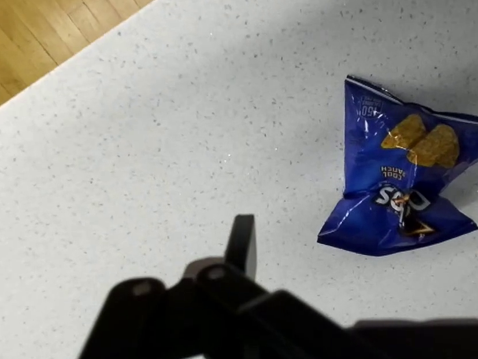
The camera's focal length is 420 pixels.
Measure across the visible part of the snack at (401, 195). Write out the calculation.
Physical span ≈ 12.6 cm
Endpoints: (383, 254), (428, 108)
Span in the image = √((428 - 383)² + (254 - 108)²) = 153 px
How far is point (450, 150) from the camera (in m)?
0.314
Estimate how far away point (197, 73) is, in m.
0.339
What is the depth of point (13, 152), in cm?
36.8
